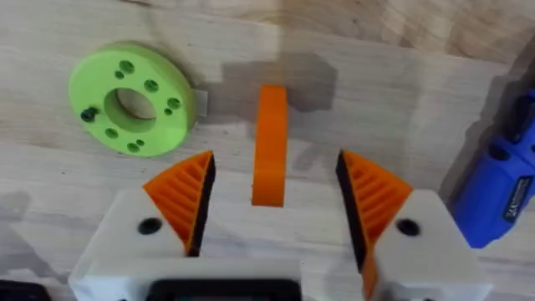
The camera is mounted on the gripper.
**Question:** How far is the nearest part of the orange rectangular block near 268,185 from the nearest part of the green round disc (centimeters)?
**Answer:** 4.9

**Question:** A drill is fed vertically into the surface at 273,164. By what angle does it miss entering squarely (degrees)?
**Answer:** 48

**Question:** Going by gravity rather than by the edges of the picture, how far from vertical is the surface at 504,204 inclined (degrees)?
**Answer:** 72

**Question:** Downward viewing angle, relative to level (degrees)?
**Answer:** 53

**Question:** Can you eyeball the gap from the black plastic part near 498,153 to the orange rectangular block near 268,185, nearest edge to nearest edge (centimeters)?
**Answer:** 16.3

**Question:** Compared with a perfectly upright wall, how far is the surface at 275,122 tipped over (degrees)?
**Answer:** 15

